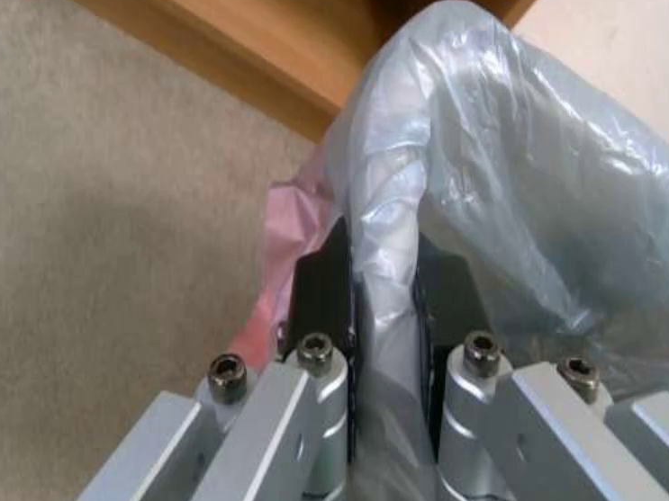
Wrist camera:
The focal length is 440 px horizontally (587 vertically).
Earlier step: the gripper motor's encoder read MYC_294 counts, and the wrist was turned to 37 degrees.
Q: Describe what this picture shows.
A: A metal gripper with black fingertips is pinching a translucent plastic bag above a beige floor, near something made of wood.
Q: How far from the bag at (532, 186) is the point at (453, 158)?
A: Roughly 3.7 centimeters in a straight line.
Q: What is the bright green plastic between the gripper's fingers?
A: The plastic between the fingers isn't bright green; it's a translucent, greyish-white bag.
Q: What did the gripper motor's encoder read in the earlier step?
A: It read MYC_294 counts.
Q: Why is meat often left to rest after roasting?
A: Resting helps the meat keep its juices when it's cut.
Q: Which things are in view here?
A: Gripper, translucent plastic bag, pink material, wooden furniture, floor
